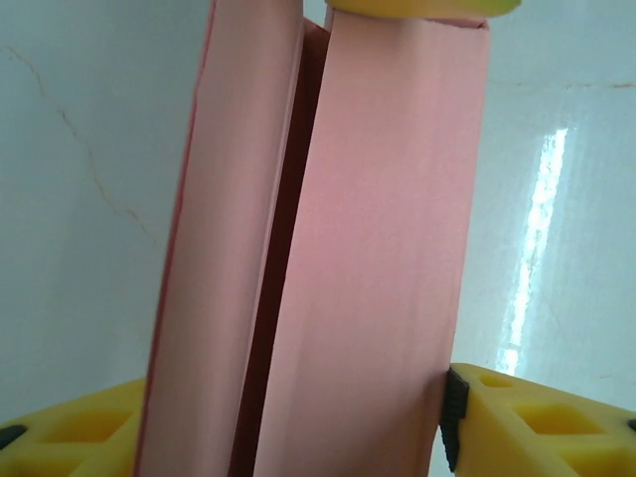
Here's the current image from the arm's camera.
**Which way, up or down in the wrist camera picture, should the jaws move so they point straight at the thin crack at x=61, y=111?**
up

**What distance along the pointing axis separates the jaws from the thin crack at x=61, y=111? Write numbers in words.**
one hundred forty millimetres

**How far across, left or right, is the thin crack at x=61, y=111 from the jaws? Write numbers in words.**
one hundred thirty-seven millimetres left

